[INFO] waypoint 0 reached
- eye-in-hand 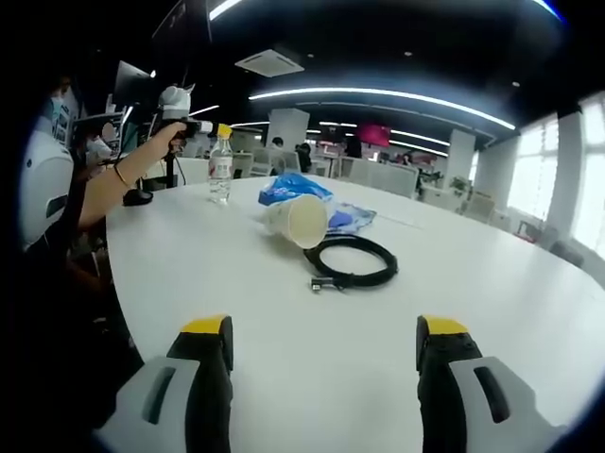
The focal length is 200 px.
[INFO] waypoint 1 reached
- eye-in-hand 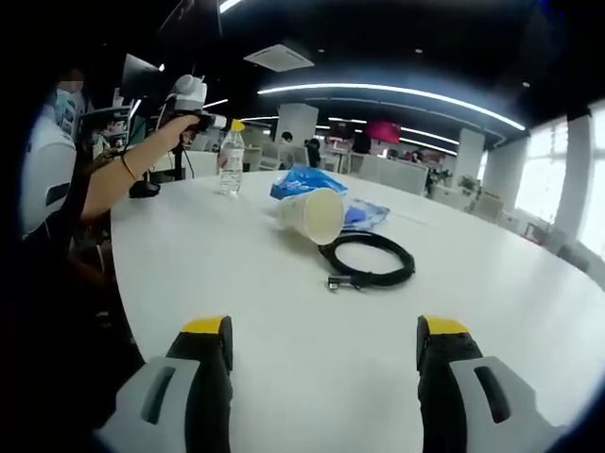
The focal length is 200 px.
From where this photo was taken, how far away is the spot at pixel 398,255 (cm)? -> 29.7 cm
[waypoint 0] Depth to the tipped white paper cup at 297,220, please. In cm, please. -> 26.9 cm
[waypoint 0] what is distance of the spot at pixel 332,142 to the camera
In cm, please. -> 389.5 cm
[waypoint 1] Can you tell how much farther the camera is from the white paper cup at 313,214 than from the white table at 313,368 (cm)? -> 13.7 cm
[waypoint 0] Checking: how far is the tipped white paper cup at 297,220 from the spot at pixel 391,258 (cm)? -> 15.3 cm
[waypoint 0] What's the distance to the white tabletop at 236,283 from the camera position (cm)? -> 20.5 cm
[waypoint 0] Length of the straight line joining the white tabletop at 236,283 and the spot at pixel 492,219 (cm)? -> 342.0 cm
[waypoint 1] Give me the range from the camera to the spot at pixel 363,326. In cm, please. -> 16.5 cm
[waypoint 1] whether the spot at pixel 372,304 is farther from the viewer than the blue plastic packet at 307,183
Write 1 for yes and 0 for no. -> 0
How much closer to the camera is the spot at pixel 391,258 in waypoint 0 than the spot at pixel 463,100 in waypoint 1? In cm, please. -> 230.4 cm
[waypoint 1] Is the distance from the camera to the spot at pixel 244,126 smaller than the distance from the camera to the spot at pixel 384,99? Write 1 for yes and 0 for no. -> 1
